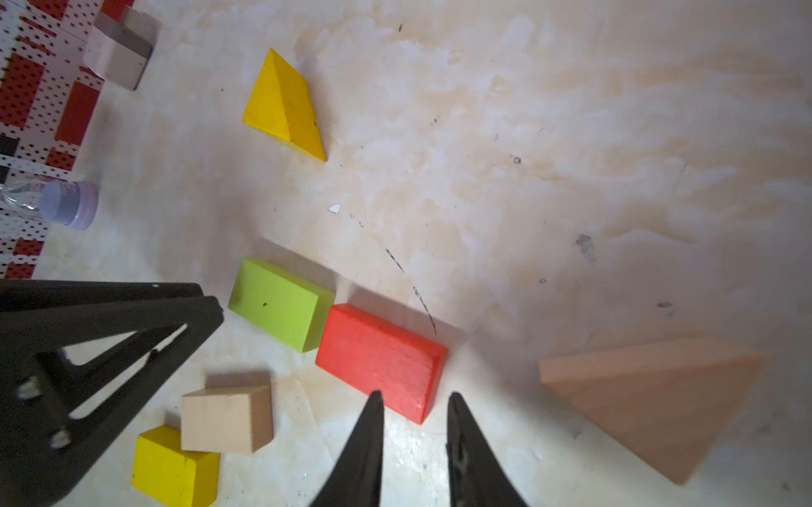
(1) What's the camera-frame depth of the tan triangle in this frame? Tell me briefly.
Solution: Approximately 8.1 cm.
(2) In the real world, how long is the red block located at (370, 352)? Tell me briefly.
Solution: About 5.9 cm.
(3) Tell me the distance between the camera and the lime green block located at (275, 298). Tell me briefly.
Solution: Roughly 15.8 cm from the viewpoint.
